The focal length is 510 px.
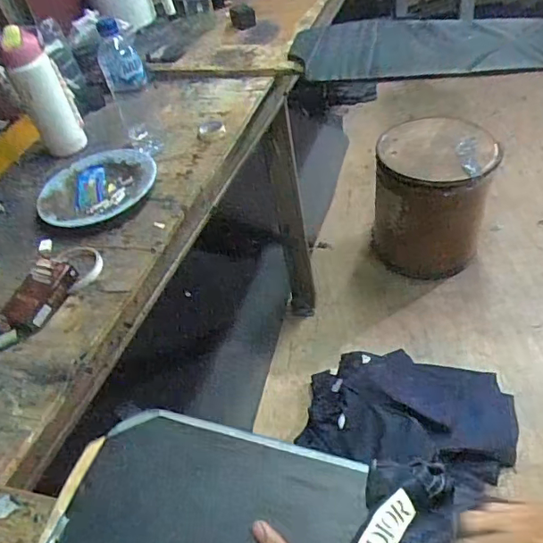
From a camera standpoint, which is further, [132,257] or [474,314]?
[474,314]

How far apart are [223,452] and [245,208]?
1.187 metres

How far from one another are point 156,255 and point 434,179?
99.7cm

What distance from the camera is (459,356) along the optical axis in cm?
147.6

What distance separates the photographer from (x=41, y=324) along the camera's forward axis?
26.04 inches

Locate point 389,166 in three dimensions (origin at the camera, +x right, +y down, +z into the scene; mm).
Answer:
(346, -307, 1504)

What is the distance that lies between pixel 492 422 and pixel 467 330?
11.41 inches

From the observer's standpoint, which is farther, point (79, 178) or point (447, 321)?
point (447, 321)

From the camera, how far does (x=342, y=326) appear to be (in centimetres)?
166.0

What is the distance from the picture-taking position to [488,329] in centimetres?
150.3

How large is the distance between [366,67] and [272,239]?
0.666 m

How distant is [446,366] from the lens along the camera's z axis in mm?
1471

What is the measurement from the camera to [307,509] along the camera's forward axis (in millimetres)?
406

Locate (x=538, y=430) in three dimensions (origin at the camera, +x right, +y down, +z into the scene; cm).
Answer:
(67.4, 40.1, 129.9)

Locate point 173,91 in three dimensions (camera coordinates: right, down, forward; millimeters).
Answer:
(-211, -389, 1109)

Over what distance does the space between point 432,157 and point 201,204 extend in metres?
0.948

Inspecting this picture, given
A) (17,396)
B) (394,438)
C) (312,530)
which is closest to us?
(312,530)

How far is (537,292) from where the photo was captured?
158.9 cm

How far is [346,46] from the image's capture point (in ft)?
3.507

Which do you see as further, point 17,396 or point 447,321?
point 447,321

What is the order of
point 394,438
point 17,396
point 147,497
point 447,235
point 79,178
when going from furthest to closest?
point 447,235 → point 394,438 → point 79,178 → point 17,396 → point 147,497

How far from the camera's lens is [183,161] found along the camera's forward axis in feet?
2.958

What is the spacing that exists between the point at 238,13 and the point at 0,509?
1209 mm
